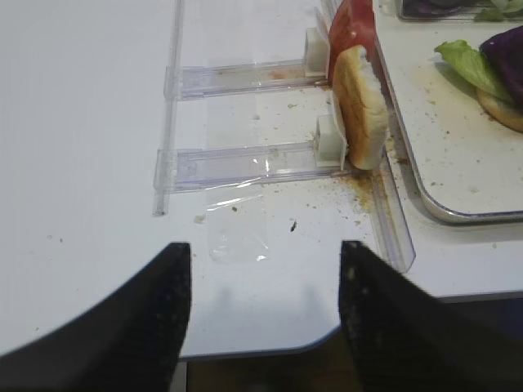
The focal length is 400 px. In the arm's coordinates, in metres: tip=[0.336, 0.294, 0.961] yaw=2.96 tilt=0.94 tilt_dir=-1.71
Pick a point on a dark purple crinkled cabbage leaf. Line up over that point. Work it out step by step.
Dark purple crinkled cabbage leaf: at (502, 49)
Going straight down, the gripper lands at: (276, 358)
Gap right in the image ≈ 0.190 m
Gap up in the image ≈ 0.220 m
Image right, in the arm's axes = (cos(yaw), sin(yaw)) = (cos(2.96), sin(2.96)) = (-0.984, 0.181)
Image up, in the arm's axes = (-sin(yaw), cos(yaw)) = (-0.181, -0.984)
Move = gap right × image right + gap up × image up = 0.190 × (-0.984, 0.181) + 0.220 × (-0.181, -0.984) = (-0.227, -0.182) m
New position = tip + move = (0.336, 0.294) + (-0.227, -0.182) = (0.109, 0.112) m
Length of the move = √((-0.227)² + (-0.182)²) = 0.291 m
Lined up to begin with (within 0.02 m)? 0.291 ≥ 0.02, so no
